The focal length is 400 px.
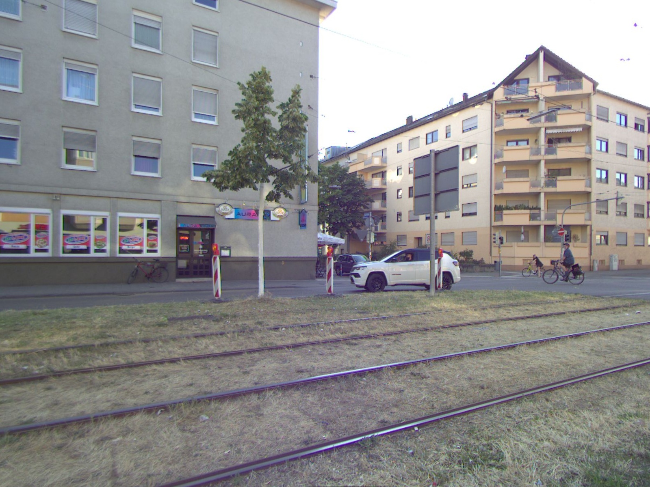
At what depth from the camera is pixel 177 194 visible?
752 inches

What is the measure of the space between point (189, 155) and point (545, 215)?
96.8 feet

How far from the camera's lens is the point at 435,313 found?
860cm

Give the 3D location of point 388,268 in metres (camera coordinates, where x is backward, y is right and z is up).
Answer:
(-15.21, 2.47, -0.91)

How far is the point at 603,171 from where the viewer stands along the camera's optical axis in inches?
1415

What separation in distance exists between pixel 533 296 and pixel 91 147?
18.0 m

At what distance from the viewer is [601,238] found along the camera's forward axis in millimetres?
36156

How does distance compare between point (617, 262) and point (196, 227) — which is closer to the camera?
point (196, 227)

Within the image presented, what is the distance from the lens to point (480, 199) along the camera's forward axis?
37928 millimetres

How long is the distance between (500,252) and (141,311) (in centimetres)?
3385

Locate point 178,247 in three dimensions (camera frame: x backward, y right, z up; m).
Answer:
(-19.44, -6.91, -0.20)

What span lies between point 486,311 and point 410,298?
228 centimetres

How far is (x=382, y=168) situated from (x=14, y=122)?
41.7 metres

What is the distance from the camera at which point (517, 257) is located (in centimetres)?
3455

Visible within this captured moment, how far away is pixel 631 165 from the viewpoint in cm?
3794

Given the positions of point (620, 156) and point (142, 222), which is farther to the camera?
point (620, 156)

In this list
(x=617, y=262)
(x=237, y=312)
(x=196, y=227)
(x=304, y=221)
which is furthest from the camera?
(x=617, y=262)

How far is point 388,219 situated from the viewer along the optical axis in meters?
50.9

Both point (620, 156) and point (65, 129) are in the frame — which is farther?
point (620, 156)

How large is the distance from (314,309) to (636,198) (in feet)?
143

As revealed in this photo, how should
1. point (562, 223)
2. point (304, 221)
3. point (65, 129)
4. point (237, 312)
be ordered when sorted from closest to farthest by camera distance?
point (237, 312) < point (65, 129) < point (304, 221) < point (562, 223)

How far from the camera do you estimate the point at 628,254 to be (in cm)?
3767

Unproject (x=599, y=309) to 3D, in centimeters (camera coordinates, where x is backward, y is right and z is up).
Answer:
(-928, 667, -154)
